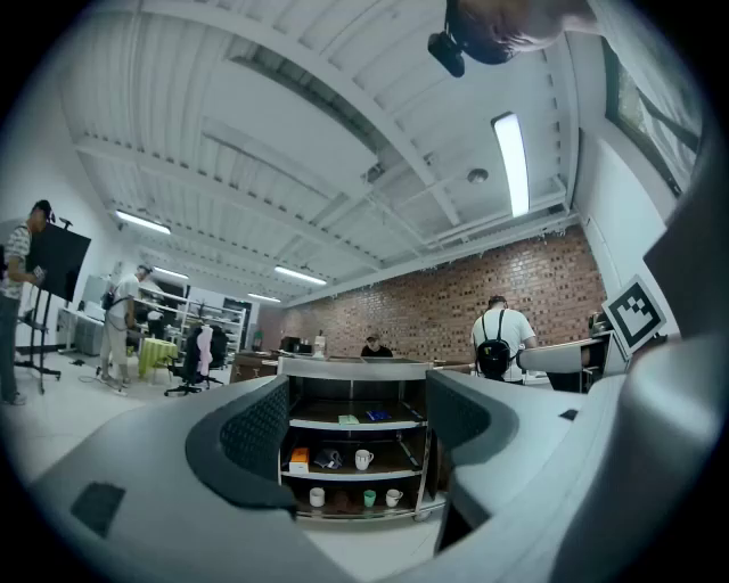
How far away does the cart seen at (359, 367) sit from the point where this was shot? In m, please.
It's about 0.76 meters away.
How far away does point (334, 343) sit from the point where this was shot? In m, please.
It's about 4.19 meters away.
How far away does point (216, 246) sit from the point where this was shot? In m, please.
It's about 2.93 meters away.
